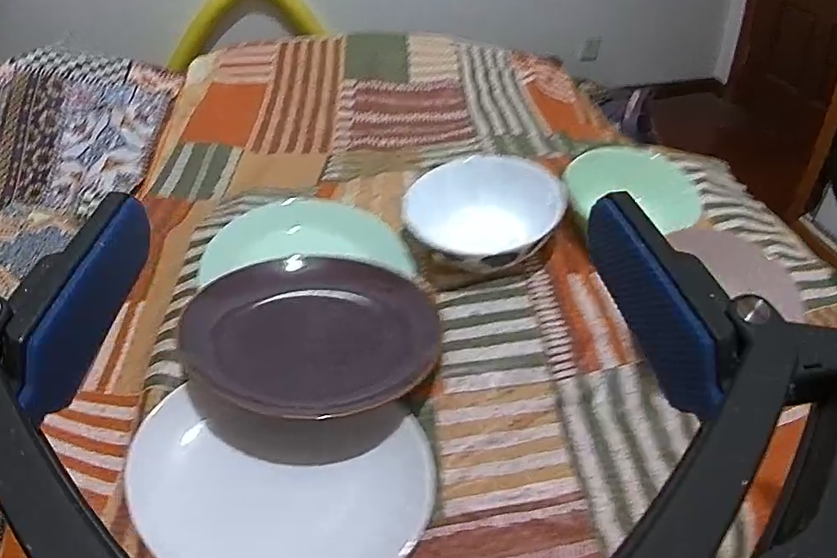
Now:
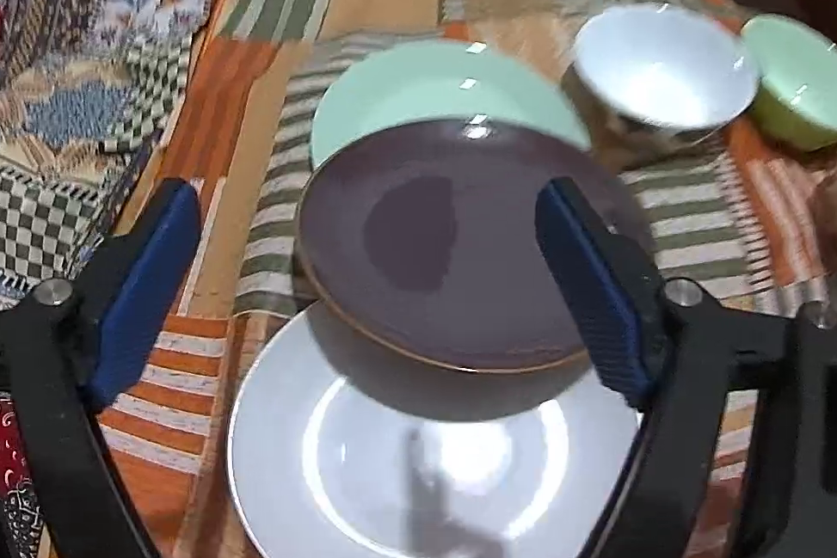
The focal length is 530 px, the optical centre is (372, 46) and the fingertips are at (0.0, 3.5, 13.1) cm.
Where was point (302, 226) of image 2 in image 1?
[181, 326]
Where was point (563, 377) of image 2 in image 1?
[377, 434]
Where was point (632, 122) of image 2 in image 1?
[445, 254]
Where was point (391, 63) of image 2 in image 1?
[263, 216]
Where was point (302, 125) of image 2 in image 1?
[198, 262]
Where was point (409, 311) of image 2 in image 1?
[257, 381]
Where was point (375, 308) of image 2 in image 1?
[232, 380]
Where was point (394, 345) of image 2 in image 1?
[245, 404]
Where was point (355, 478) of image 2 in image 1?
[215, 496]
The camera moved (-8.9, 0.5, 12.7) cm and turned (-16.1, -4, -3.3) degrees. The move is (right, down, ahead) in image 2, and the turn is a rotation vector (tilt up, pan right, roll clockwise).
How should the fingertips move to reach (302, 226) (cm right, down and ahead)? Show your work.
Match in image 1: (181, 326)
Lens distortion: too large to triangulate
Depth by eye ≈ 25.7 cm
Right of the camera ≈ -3.5 cm
Down from the camera ≈ 9.2 cm
Offset = (right, down, depth) - fingertips = (-3.5, 9.2, 25.7) - (0.0, 3.5, 13.1) = (-3.5, 5.7, 12.6) cm
Is that point where the fingertips would close? no
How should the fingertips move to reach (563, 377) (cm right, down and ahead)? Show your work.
Match in image 1: (377, 434)
Lens distortion: too large to triangulate
Depth by eye ≈ 21.9 cm
Right of the camera ≈ 9.7 cm
Down from the camera ≈ 16.9 cm
Offset = (right, down, depth) - fingertips = (9.7, 16.9, 21.9) - (0.0, 3.5, 13.1) = (9.7, 13.4, 8.8) cm
Is that point where the fingertips would close? no
